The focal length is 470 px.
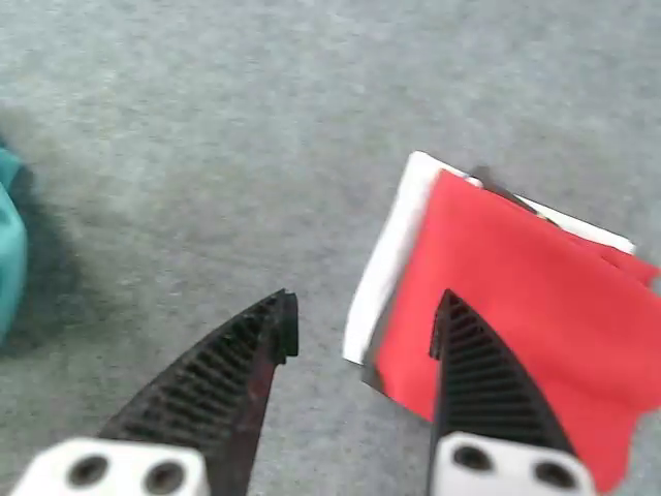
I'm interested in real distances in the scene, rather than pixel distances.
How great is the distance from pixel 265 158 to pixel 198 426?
24.0 cm

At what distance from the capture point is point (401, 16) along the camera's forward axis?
325mm

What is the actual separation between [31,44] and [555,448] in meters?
0.350

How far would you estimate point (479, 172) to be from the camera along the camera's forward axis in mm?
310

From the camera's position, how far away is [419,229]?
0.286 m

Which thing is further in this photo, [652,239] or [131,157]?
[652,239]

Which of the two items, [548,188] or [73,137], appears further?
[548,188]

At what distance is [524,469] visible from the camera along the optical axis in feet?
0.240

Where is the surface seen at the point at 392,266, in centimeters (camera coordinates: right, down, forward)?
(4.4, 1.6, 30.5)

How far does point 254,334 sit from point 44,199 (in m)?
0.241

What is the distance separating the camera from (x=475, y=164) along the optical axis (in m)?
0.328

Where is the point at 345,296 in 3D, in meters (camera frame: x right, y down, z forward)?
(0.014, 0.036, 0.311)

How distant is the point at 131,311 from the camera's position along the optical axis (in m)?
0.294

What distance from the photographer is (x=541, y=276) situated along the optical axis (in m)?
0.274

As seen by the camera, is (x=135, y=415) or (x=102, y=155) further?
(x=102, y=155)

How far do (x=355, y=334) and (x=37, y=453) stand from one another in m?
0.207

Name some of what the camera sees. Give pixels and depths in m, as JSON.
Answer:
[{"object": "red shirt", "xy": [516, 290], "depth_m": 0.274}, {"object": "white garment", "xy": [387, 259], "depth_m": 0.306}]

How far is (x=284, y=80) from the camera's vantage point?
1.027 ft
